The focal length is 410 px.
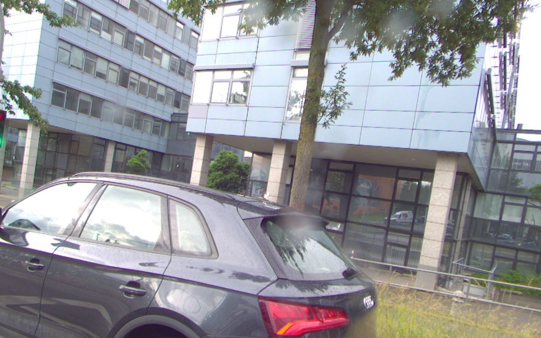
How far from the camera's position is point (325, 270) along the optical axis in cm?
310

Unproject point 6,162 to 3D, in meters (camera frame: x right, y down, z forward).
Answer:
(-38.61, -1.04, 57.55)

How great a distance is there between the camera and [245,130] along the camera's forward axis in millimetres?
21022

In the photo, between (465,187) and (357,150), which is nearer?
(357,150)

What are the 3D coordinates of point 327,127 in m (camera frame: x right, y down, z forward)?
(0.85, -0.60, 6.40)

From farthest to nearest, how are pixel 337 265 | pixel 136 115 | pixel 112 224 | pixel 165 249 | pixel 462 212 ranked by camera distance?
pixel 136 115 > pixel 462 212 > pixel 165 249 > pixel 112 224 > pixel 337 265

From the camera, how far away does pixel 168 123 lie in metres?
44.5

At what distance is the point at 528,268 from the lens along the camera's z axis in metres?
27.7

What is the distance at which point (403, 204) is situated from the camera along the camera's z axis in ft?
75.6

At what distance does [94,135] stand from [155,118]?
25.0 ft

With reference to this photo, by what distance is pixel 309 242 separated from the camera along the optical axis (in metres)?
3.30

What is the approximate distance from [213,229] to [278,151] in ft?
59.9

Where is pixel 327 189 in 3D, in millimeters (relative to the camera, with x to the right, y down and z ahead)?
(3466, 1214, 25736)

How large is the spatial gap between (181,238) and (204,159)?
2057cm

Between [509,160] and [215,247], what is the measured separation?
37220mm

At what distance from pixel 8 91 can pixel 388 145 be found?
15438 mm

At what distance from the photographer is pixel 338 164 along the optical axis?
87.0 feet

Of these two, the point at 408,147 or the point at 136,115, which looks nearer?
the point at 408,147

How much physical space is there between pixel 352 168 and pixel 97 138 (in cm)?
2361

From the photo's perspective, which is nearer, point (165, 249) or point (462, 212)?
point (165, 249)

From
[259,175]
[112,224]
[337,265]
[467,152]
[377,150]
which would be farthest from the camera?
[259,175]

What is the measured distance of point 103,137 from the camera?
121 feet

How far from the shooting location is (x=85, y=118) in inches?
1383
